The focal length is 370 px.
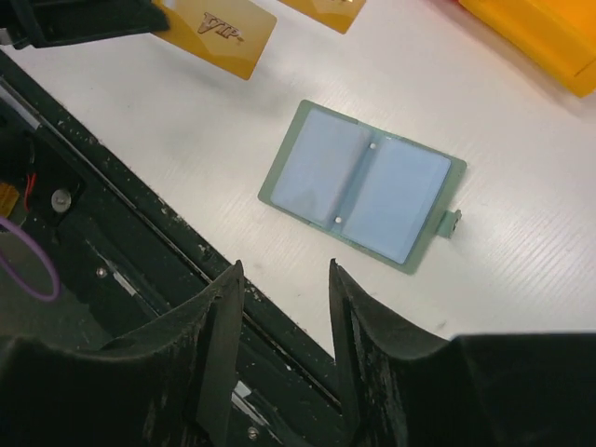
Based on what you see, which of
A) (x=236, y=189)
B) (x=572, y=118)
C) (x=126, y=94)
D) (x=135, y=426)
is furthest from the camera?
(x=126, y=94)

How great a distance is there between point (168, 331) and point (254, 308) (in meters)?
0.282

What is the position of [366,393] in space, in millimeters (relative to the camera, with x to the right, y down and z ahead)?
(13, 33, 71)

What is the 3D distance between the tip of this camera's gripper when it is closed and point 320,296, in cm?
19.5

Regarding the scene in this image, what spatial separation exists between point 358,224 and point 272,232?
0.280 ft

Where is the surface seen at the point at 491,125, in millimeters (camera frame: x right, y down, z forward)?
(157, -82, 298)

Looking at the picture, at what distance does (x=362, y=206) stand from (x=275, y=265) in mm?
102

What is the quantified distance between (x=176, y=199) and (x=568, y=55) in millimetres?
357

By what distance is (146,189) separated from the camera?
399 mm

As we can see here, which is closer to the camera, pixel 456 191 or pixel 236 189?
pixel 456 191

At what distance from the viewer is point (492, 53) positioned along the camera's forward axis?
0.299 m

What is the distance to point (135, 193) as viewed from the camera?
1.323 feet

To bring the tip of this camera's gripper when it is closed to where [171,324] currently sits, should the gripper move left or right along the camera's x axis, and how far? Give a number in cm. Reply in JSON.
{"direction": "left", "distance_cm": 2.5}

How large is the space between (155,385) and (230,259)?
309 millimetres

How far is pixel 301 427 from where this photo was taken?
34.0 cm

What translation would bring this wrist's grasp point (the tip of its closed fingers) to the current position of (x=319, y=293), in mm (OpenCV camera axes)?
(24, 43, 189)

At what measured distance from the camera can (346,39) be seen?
0.335 metres

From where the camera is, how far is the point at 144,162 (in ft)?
1.311

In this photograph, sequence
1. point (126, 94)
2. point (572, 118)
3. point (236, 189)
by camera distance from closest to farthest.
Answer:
1. point (572, 118)
2. point (236, 189)
3. point (126, 94)

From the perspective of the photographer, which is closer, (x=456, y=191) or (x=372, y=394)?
(x=372, y=394)

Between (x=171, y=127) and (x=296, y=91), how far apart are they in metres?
0.142

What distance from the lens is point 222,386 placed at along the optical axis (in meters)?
0.109

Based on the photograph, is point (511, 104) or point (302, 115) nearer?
point (511, 104)

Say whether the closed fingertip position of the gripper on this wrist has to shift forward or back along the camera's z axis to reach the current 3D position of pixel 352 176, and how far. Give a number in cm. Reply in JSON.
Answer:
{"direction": "forward", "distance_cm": 17.2}

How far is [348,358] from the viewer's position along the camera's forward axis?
0.097 metres

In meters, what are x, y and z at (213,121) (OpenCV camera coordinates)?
(-0.089, -0.107, 0.375)

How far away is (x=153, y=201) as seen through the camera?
0.396 meters
